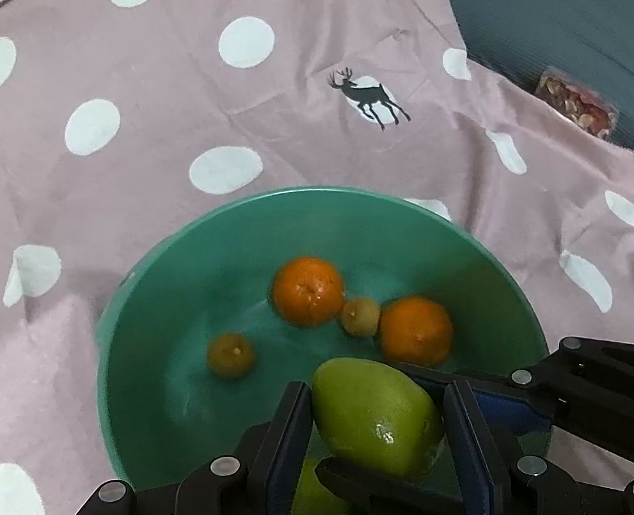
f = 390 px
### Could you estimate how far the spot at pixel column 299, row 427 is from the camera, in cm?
10 cm

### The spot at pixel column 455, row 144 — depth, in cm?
42 cm

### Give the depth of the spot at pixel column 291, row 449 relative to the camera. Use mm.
88 mm

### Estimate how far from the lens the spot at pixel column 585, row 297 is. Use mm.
269 mm

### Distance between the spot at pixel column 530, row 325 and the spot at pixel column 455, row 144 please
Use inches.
12 in

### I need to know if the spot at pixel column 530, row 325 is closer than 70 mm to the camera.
No

